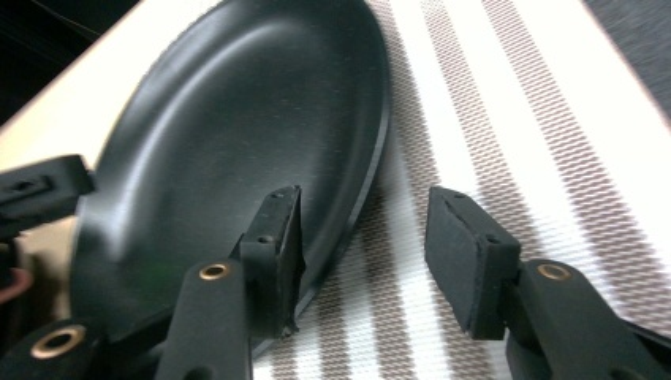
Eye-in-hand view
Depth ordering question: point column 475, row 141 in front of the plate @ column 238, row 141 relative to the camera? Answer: yep
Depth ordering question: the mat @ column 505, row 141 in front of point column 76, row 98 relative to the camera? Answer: yep
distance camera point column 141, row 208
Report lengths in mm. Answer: 211 millimeters
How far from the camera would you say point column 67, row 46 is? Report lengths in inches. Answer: 52.2 inches
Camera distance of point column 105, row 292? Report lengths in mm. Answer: 181 millimeters
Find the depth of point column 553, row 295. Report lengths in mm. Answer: 56 millimeters
